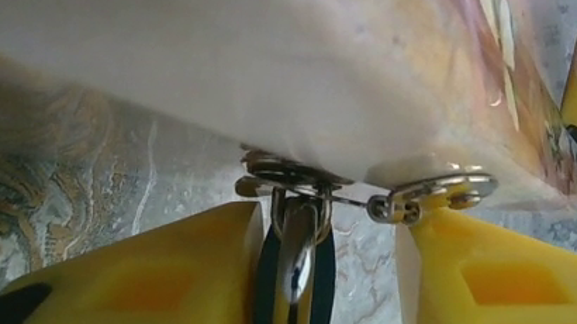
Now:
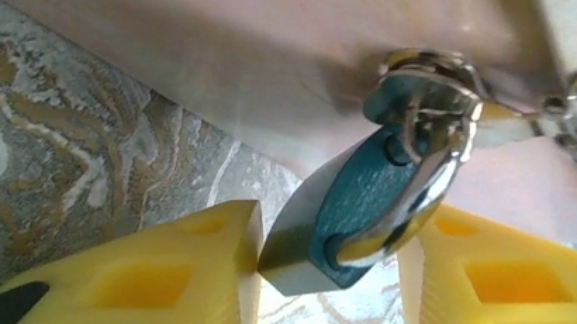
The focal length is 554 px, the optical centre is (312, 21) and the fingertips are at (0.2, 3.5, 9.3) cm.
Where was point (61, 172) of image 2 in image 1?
out of view
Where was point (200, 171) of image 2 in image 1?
[119, 213]
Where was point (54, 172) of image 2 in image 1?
out of view
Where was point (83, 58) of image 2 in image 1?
out of view
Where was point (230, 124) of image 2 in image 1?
[143, 164]
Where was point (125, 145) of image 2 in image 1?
[37, 215]
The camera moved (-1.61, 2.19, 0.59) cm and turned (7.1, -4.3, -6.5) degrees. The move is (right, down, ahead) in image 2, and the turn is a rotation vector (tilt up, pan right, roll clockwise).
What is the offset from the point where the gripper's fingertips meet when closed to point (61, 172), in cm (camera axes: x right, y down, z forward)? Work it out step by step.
In image 1: out of view, so can't triangulate
Depth ≈ 8.5 cm
Right of the camera = (x - centre x) * depth / focal length = (61 - 312) * 8.5 / 554 = -3.9 cm
Down from the camera = (y - centre y) * depth / focal length = (172 - 21) * 8.5 / 554 = 2.3 cm
From the fingertips = (right, down, depth) - fingertips = (-3.9, 2.3, 8.5) - (0.2, 3.5, 9.3) = (-4.1, -1.2, -0.8) cm
Is that point where the fingertips would close? maybe
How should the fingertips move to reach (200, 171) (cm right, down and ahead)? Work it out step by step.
In image 1: (119, 213)
Lens distortion: small
Corrected for the turn = (119, 213) rotated by (-7.1, 4.3, 6.5) degrees = (131, 266)
Parallax in y = 266 - 171 = 95 px
Pixels from centre = 266 - 21 = 245 px
Depth = (focal length * move down - pixels from centre * move ahead) / parallax = (554 * 2.19 - 245 * 0.59) / 95 = (1213.26 - 144.55) / 95 = 1068.71 / 95 = 11.2 cm
Right of the camera = (x - centre x) * depth / focal length = (200 - 312) * 11.2 / 554 = -2.3 cm
Down from the camera = (y - centre y) * depth / focal length = (171 - 21) * 11.2 / 554 = 3.0 cm
From the fingertips = (right, down, depth) - fingertips = (-2.3, 3.0, 11.2) - (0.2, 3.5, 9.3) = (-2.5, -0.5, 1.9) cm
Is that point where the fingertips would close? no
